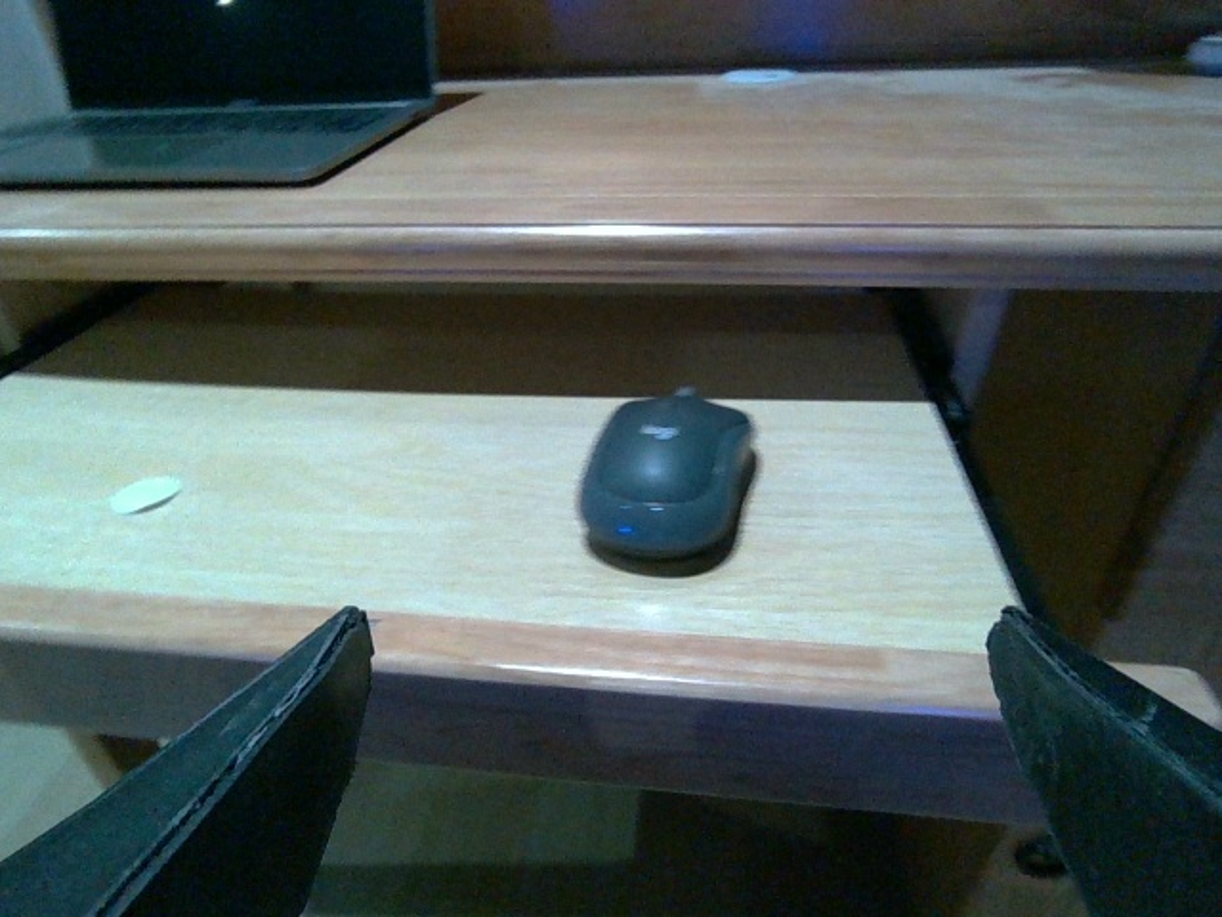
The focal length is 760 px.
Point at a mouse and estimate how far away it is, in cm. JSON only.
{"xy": [667, 474], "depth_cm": 25.8}
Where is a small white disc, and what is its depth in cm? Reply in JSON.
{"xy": [146, 495], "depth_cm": 32.0}
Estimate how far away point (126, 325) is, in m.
0.46
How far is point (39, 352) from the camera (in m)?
0.43
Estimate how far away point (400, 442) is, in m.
0.34
